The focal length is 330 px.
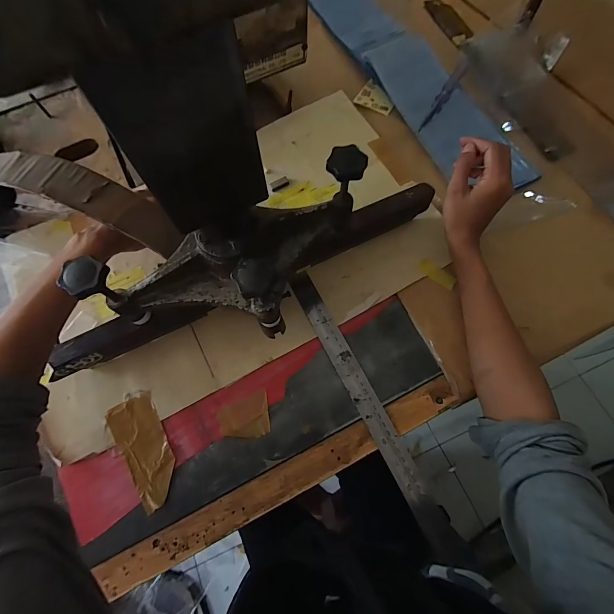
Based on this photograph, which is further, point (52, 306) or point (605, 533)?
point (52, 306)

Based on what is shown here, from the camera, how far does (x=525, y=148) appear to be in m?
0.49

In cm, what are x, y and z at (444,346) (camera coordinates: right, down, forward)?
(16.1, 4.6, 38.8)

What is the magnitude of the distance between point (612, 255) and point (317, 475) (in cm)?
43.8

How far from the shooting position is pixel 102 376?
1.287ft

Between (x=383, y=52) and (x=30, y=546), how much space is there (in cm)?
69.3

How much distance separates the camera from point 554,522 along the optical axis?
0.24m

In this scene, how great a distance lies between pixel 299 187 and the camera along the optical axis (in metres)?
0.48

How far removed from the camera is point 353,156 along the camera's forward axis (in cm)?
29.3

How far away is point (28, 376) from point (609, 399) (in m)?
1.54

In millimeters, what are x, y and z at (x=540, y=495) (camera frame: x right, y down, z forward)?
(182, 147, 259)

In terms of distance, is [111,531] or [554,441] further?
[111,531]

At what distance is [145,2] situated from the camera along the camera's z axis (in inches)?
4.50

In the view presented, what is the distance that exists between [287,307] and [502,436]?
0.26 metres

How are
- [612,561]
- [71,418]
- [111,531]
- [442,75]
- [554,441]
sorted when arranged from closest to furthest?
[612,561], [554,441], [111,531], [71,418], [442,75]

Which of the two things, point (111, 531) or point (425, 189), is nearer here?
point (111, 531)

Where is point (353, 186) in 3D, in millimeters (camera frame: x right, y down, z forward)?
(66, -172, 472)

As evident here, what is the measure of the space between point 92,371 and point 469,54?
28.54 inches

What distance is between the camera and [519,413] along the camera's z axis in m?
0.32

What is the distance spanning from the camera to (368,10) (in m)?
0.57

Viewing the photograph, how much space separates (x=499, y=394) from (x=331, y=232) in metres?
0.24

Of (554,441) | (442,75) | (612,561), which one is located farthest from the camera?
(442,75)

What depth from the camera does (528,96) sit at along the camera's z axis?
1.846 feet
